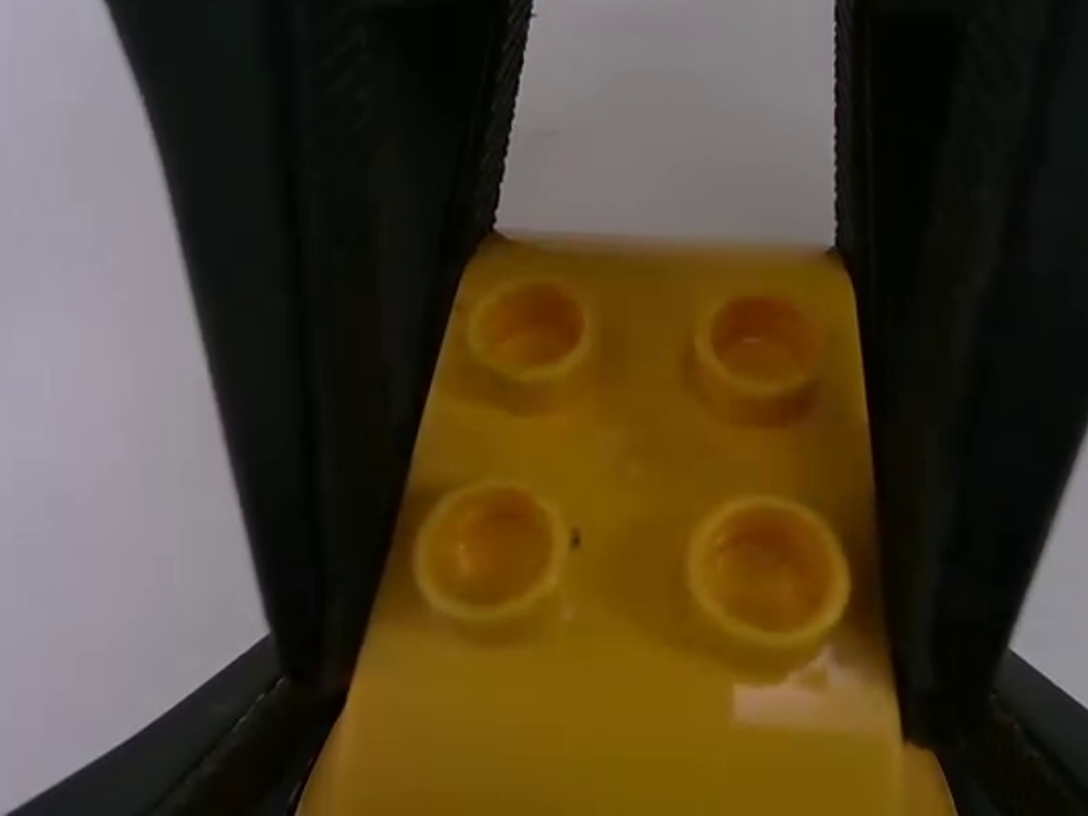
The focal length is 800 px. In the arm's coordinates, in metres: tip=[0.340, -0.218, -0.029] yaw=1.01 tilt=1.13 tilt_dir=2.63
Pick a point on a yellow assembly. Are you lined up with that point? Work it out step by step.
Yellow assembly: pixel (640, 469)
Going straight down, the gripper lands at: (618, 624)
Offset right in the picture ≈ 0.005 m
Offset up in the picture ≈ -0.005 m, ignoring height (the point only appears above the landing spot because of the viewpoint)
Picture right, in the arm's axes = (cos(yaw), sin(yaw)) = (cos(1.01), sin(1.01)) = (0.532, 0.847)
Picture up, in the arm's axes = (-sin(yaw), cos(yaw)) = (-0.847, 0.532)
Move = offset right × picture right + offset up × picture up = 0.005 × (0.532, 0.847) + (-0.005) × (-0.847, 0.532) = (0.007, 0.002) m
New position = tip + move = (0.340, -0.218) + (0.007, 0.002) = (0.347, -0.216) m
Distance to move = √(0.007² + 0.002²) = 0.007 m
Lined up (within 0.02 m)? 0.007 < 0.02, so yes
